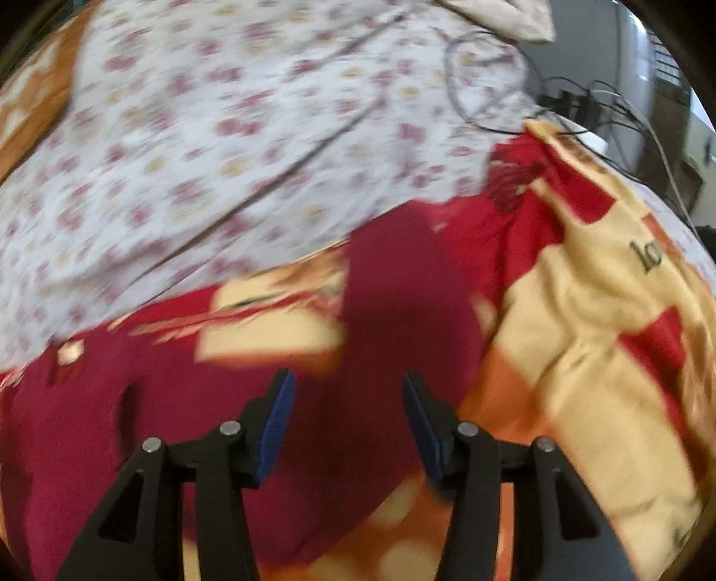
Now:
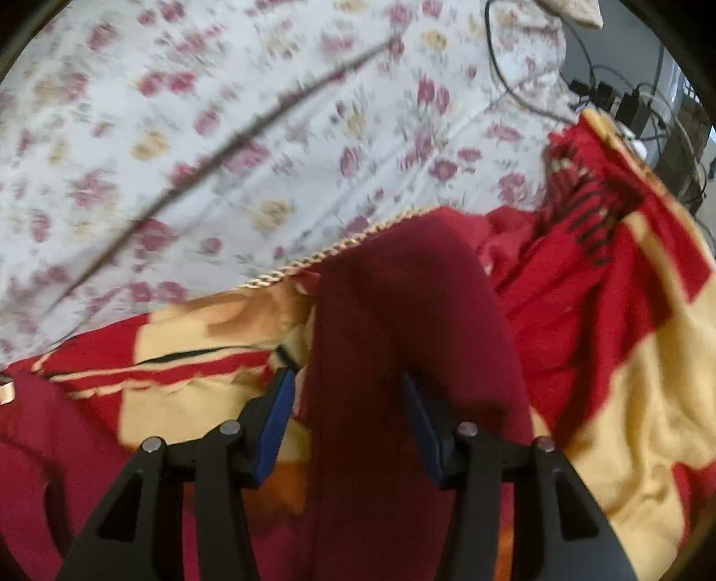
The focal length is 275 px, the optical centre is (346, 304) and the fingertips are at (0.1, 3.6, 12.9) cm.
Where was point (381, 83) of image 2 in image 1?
[376, 130]
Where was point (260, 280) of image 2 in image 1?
[304, 258]
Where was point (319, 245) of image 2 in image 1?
[343, 235]
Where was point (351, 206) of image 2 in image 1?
[362, 209]
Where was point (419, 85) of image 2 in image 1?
[400, 127]
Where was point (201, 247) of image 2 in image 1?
[265, 236]
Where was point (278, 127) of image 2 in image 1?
[315, 160]
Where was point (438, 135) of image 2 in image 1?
[414, 159]
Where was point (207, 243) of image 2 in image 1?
[269, 234]
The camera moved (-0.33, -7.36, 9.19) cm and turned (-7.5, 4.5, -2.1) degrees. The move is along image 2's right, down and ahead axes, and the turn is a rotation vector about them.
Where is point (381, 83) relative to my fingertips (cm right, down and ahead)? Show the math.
In image 1: (376, 130)
Lens distortion: noticeable, but triangulation still works here
With the camera's turn undone = (376, 130) rotated by (7.5, -4.5, 2.1) degrees = (364, 77)
Shift in x = 364 - 381 = -17 px
Pixels from centre = 364 - 346 = 18 px
Depth = (focal length * move right - pixels from centre * move ahead) / shift = (275 * (-0.33) - 18 * 9.19) / (-17) = (-90.75 - 165.42) / (-17) = -256.17 / (-17) = 15.1 cm
Right of the camera ~ 2.6 cm
Down from the camera ~ -16.2 cm
Offset = (right, down, depth) - fingertips = (2.6, -16.2, 15.1) - (0.1, 3.6, 12.9) = (2.5, -19.8, 2.2) cm
Between the fingers? no
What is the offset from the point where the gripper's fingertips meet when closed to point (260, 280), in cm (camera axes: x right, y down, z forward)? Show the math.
In image 1: (304, 258)
Lens distortion: small
With the camera's turn undone = (304, 258) rotated by (7.5, -4.5, 2.1) degrees = (282, 217)
Shift in y = 217 - 280 = -63 px
Pixels from centre = 217 - 304 = -87 px
Depth = (focal length * move down - pixels from centre * move ahead) / shift = (275 * (-7.36) - (-87) * 9.19) / (-63) = (-2024 - (-799.53)) / (-63) = -1224.47 / (-63) = 19.4 cm
Right of the camera ~ -6.3 cm
Down from the camera ~ -1.7 cm
Offset = (right, down, depth) - fingertips = (-6.3, -1.7, 19.4) - (0.1, 3.6, 12.9) = (-6.4, -5.3, 6.5) cm
Between the fingers? no
